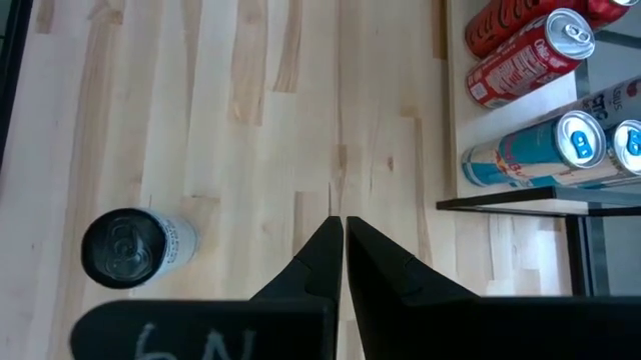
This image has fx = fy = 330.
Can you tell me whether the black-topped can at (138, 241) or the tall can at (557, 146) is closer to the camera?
The black-topped can.
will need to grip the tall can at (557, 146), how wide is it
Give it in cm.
5.0cm.
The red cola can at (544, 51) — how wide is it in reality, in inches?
2.4in.
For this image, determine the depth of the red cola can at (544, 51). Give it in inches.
12.5in.
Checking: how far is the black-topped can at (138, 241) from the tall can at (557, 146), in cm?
34.3cm.
